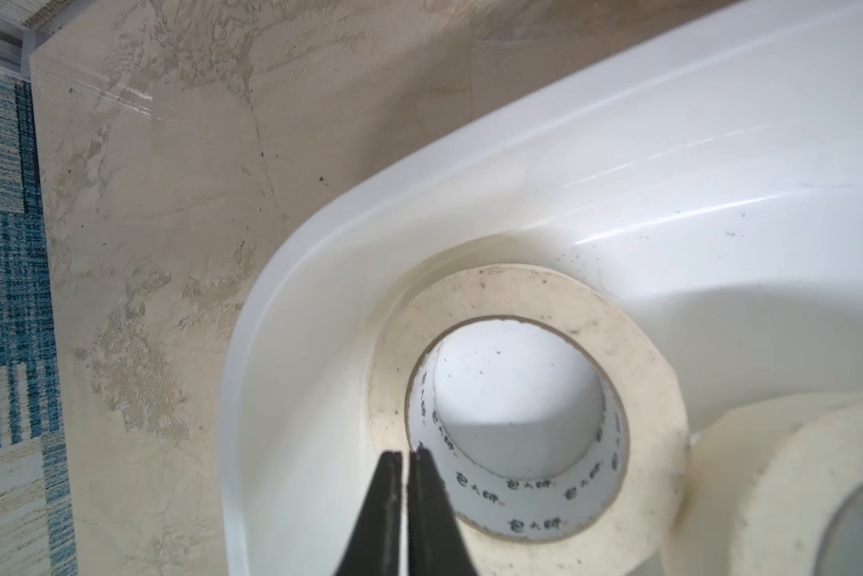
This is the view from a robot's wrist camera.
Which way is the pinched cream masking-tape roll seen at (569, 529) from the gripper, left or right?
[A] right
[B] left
[A] right
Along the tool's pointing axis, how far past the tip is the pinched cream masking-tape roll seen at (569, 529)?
0.4 inches
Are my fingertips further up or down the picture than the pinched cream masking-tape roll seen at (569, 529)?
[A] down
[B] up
[B] up
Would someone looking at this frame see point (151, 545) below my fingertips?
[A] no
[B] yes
[B] yes
